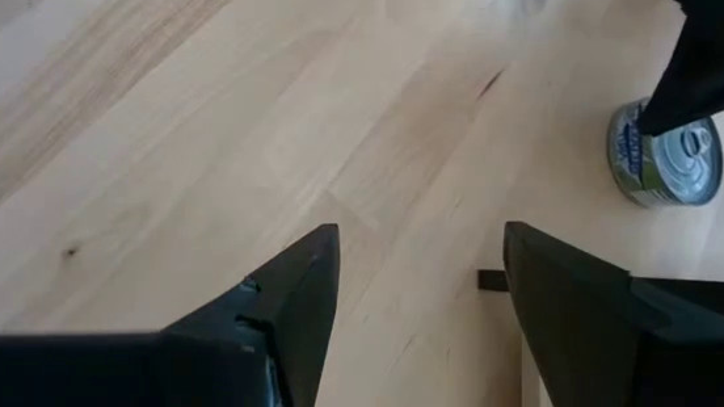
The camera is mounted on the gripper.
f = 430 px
1. find the forward offset of the green-labelled tuna tin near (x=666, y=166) from the fingertips along the approach axis
Answer in centimeters.
17.3 cm
2. Give the lateral move that would center the gripper on the green-labelled tuna tin. Answer in centimeters.
18.3 cm right
